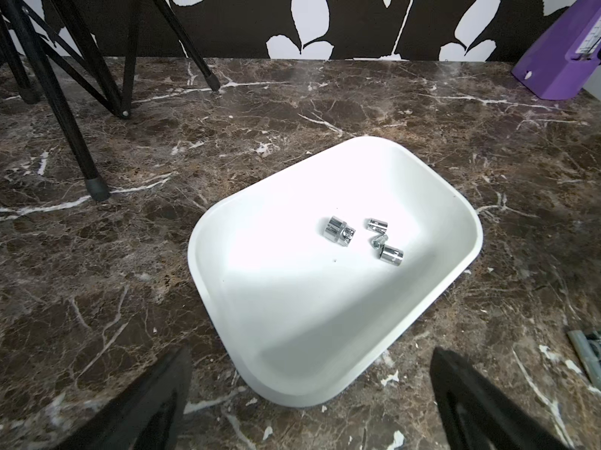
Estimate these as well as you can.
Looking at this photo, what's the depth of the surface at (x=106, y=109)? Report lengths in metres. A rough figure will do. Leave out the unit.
0.38
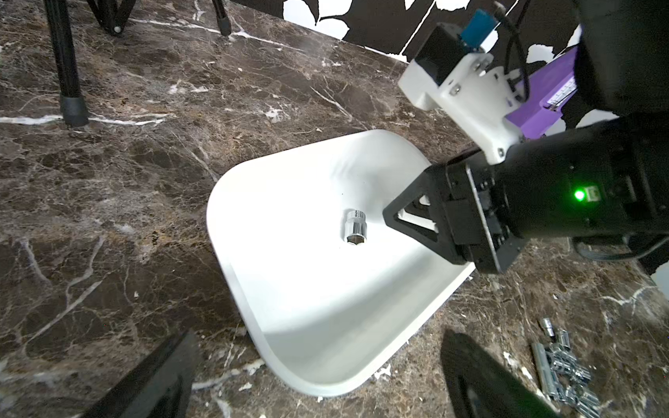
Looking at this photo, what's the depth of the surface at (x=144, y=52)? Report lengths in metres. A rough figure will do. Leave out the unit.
0.30
